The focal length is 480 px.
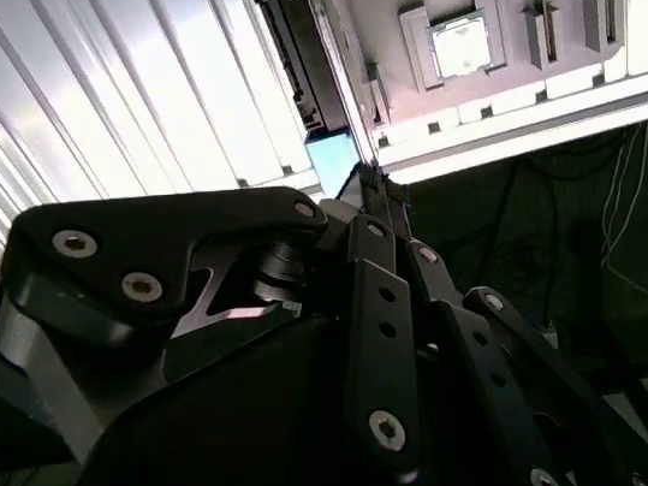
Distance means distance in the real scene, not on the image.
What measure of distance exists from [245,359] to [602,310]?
1682mm

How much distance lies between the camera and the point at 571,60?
1.026 ft

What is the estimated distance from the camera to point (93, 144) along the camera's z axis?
38.3 cm

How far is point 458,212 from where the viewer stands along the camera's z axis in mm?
1312

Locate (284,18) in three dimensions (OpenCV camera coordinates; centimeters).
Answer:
(-1.5, -8.5, 17.9)

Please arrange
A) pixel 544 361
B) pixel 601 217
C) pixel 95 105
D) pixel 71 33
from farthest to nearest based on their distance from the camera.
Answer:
1. pixel 601 217
2. pixel 95 105
3. pixel 71 33
4. pixel 544 361

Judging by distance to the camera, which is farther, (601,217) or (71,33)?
(601,217)

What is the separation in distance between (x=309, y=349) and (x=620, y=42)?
12.28 inches

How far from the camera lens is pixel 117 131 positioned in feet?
1.232

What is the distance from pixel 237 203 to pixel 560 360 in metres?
0.082

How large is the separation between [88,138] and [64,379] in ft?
1.183

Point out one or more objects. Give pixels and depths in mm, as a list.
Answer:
- disk [297,53]: 185 mm

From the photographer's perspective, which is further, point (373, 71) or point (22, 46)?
point (22, 46)

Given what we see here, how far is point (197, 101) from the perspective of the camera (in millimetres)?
357

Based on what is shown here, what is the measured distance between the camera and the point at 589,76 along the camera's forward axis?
32.6 centimetres

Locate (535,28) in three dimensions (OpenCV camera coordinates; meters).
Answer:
(0.132, -0.134, 0.287)

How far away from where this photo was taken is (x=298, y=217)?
110 mm

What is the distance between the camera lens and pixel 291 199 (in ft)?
0.377
